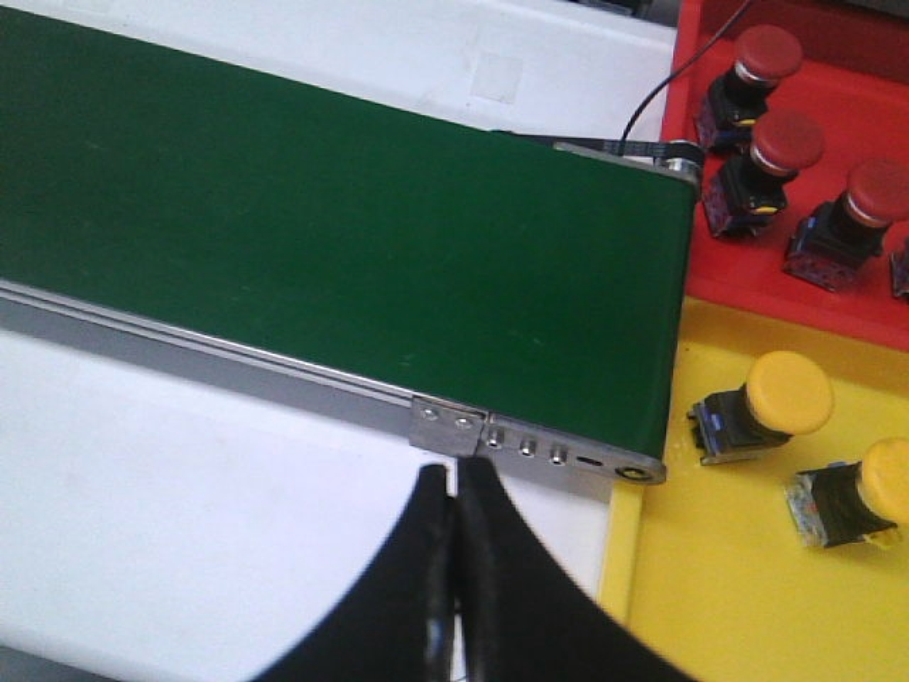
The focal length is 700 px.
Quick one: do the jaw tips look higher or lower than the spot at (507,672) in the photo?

higher

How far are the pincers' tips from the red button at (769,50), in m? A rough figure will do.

0.38 meters

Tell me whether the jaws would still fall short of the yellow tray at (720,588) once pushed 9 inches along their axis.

no

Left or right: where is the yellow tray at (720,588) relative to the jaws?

right

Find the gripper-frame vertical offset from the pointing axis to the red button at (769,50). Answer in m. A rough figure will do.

up: 0.08 meters

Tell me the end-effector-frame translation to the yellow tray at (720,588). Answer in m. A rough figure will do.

right: 0.13 meters, down: 0.17 meters and forward: 0.18 meters

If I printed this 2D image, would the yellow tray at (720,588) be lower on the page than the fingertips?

yes

